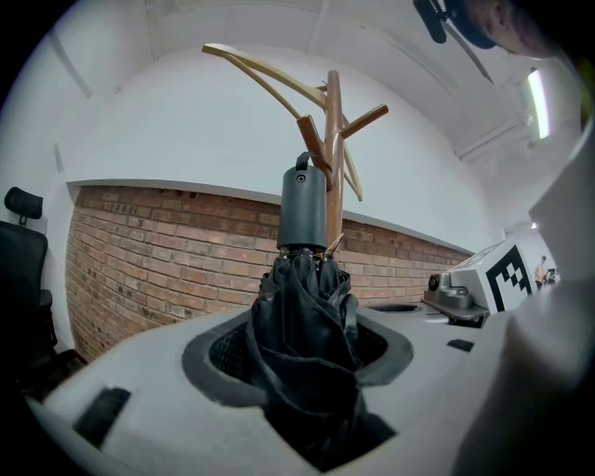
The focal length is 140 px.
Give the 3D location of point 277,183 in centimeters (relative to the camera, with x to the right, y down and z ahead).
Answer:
(-7.4, -19.2, 47.6)

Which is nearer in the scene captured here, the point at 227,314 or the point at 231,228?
the point at 227,314

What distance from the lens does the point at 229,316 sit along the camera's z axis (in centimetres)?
8.2

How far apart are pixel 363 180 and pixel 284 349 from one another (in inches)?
25.54

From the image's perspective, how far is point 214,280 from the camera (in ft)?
1.682

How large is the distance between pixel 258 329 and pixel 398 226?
735 mm

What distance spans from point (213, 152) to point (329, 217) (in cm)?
54.1

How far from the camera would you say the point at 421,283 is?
0.761m

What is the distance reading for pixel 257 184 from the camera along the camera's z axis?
460mm

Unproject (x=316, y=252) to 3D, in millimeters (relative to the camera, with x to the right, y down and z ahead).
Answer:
(13, 10, 97)

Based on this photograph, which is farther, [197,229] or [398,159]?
[398,159]

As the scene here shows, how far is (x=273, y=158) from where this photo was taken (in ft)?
1.585

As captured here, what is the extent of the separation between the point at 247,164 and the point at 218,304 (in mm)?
565

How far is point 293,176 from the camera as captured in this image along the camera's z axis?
0.102 metres

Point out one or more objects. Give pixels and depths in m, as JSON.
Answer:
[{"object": "folded black umbrella", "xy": [304, 321], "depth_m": 0.075}]

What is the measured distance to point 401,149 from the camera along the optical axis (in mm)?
652

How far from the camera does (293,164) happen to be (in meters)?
0.496

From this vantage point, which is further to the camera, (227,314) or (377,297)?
(377,297)
